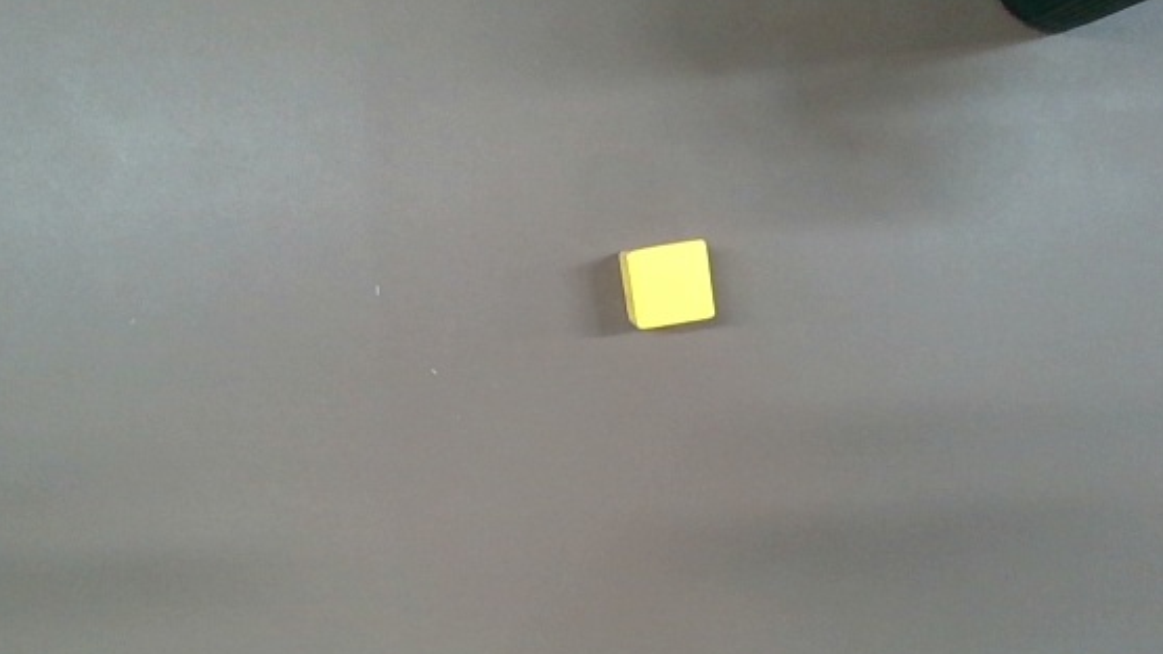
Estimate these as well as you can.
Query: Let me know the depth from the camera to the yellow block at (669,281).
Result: Close to 0.505m.
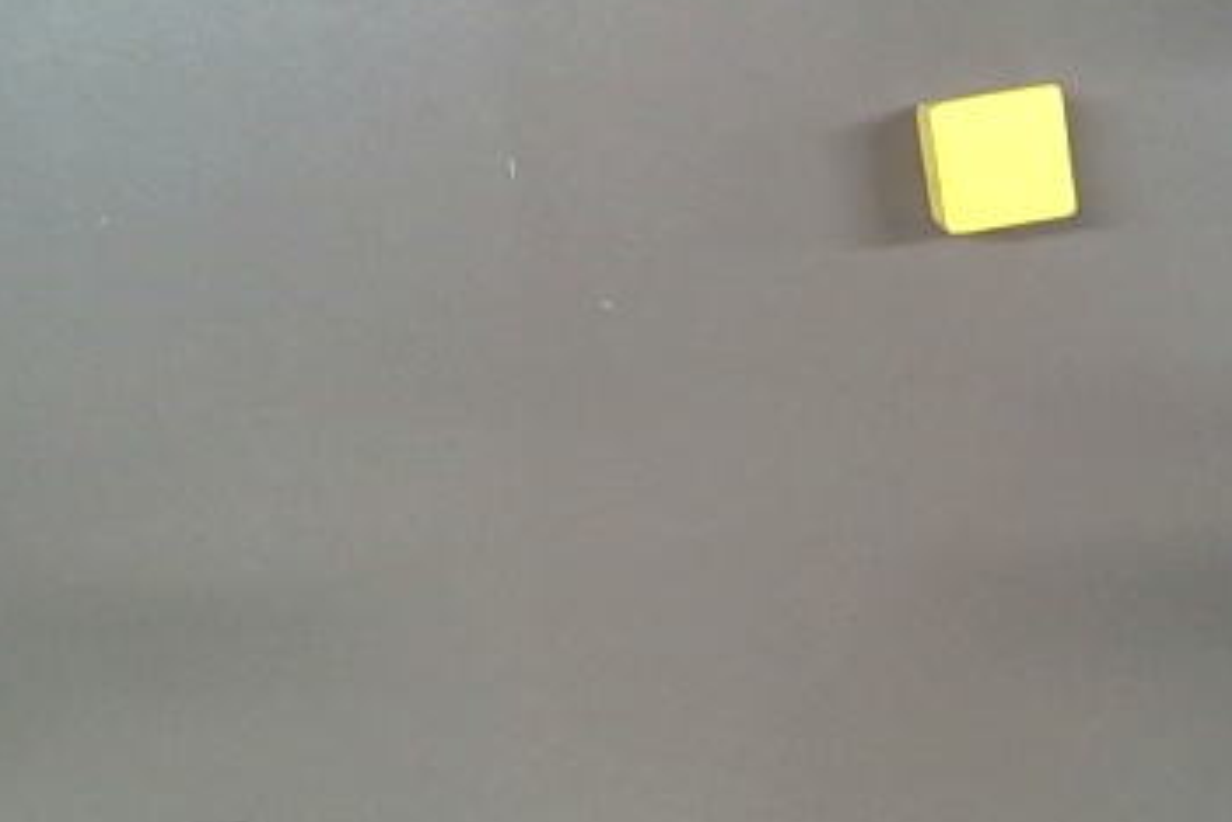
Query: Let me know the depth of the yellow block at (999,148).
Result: Close to 0.504m.
